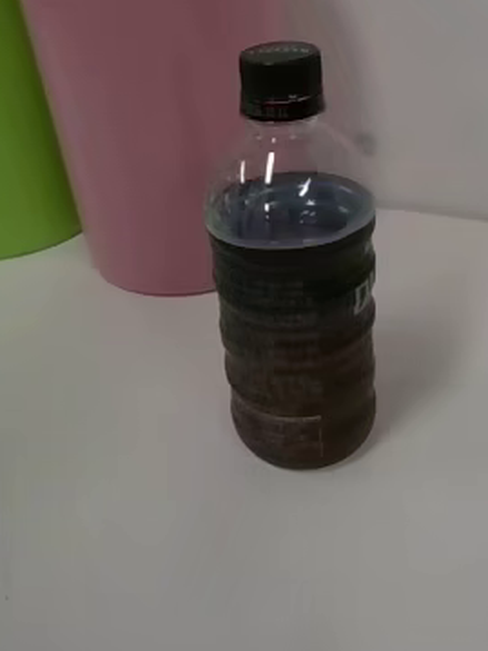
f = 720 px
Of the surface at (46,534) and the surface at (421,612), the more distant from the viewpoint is the surface at (46,534).
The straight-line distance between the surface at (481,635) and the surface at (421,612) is 2 cm.
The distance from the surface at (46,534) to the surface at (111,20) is 25 cm.
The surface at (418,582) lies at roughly 28 cm from the camera.
